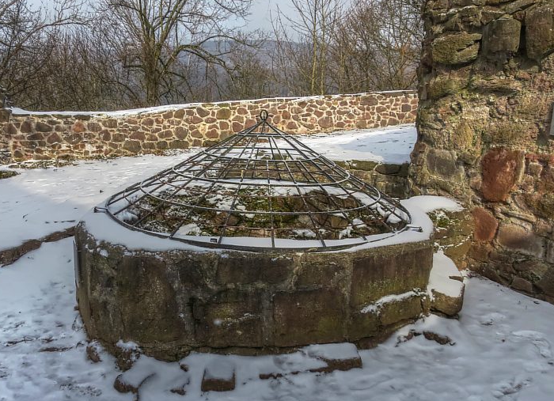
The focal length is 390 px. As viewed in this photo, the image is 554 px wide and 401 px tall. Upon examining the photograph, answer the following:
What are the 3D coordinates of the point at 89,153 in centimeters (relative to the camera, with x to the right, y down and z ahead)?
(-373, -94, 770)

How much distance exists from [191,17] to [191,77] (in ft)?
8.08

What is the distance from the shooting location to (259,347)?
2256 millimetres

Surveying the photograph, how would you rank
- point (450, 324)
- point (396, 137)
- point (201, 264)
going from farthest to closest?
point (396, 137)
point (450, 324)
point (201, 264)

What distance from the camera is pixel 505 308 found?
9.51ft

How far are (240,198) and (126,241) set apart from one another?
5.38 ft

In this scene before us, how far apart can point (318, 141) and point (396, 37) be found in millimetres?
7465

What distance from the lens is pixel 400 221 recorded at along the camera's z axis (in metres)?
2.90

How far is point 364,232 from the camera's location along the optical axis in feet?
10.0

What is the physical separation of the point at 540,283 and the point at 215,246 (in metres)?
2.52

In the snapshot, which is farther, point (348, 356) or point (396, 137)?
point (396, 137)

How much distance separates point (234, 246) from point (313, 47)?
14.0m

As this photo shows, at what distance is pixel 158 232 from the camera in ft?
8.00

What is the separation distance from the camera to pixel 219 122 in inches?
345

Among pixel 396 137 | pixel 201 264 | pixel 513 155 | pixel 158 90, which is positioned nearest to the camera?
pixel 201 264

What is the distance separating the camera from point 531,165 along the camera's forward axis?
307 centimetres

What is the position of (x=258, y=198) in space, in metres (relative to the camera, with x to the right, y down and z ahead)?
(-0.18, -0.01, 3.83)

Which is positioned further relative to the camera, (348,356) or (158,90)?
(158,90)

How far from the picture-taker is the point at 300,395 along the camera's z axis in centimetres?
204

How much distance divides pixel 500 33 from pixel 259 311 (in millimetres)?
2728

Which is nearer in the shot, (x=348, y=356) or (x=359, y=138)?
(x=348, y=356)

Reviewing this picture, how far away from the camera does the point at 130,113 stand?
8.02m

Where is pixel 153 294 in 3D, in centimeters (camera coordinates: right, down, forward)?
(-71, 54, 221)
